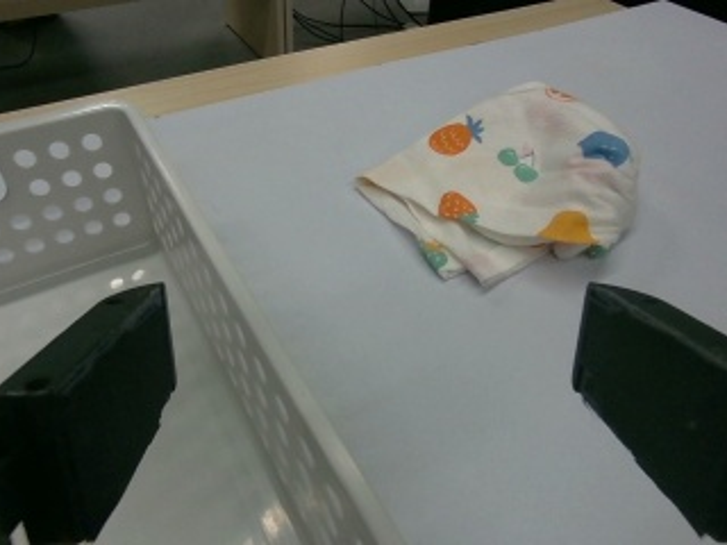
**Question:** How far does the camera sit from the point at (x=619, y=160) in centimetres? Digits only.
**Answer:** 29.7

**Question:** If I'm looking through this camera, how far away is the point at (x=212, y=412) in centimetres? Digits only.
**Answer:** 21.5

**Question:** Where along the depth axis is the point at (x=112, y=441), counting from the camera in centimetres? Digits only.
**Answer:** 7.1

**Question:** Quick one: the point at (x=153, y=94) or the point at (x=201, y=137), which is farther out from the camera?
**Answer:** point at (x=153, y=94)

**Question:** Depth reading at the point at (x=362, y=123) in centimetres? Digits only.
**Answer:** 38.6

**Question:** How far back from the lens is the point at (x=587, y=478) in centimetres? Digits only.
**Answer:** 20.9

